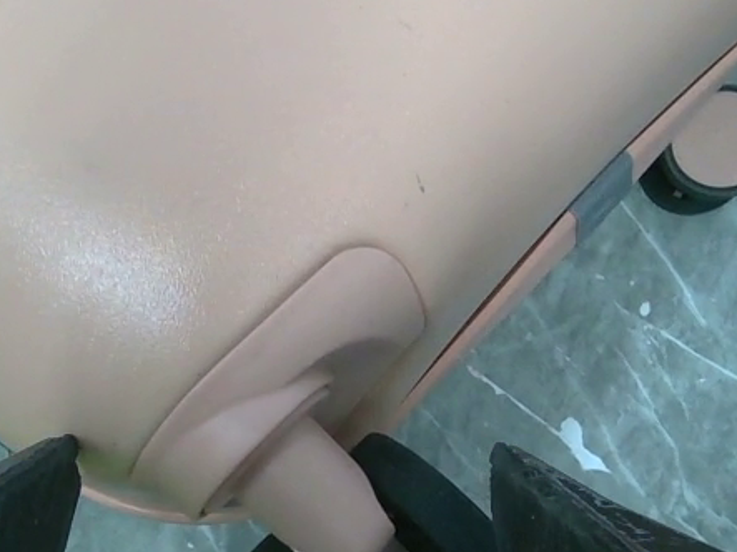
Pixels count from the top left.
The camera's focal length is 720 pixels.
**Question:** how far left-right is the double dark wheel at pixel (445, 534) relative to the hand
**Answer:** 3.7 centimeters to the right.

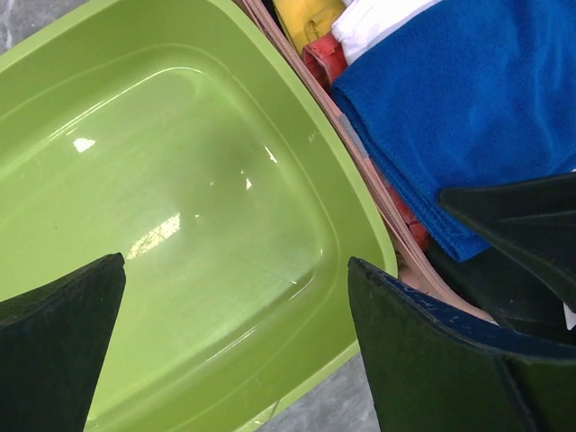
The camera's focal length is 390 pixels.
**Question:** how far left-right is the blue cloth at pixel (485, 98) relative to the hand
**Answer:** 16.1 centimeters to the right.

